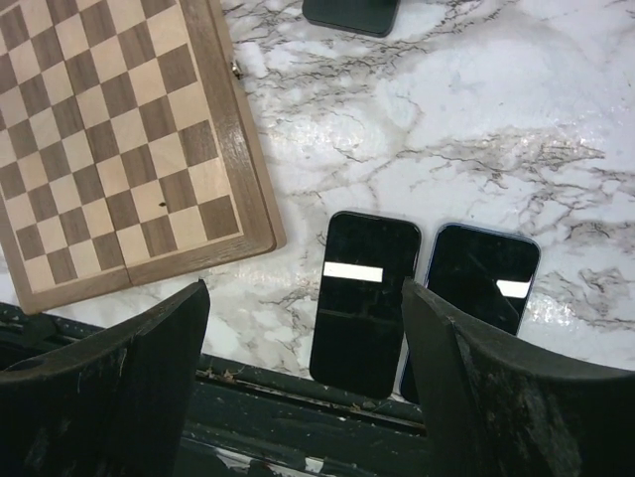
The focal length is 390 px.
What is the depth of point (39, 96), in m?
0.348
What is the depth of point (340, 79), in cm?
29.8
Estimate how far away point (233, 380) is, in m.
0.363
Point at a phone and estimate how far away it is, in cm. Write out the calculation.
Pixel: (371, 253)
Opposite edges: (345, 389), (378, 216)
Apparent span = sqrt((378 - 345)^2 + (389 - 216)^2) = 176 px
True span ≈ 14.5 cm
Depth = focal length * true span / apparent span = 390 * 14.5 / 176 = 32.1 cm
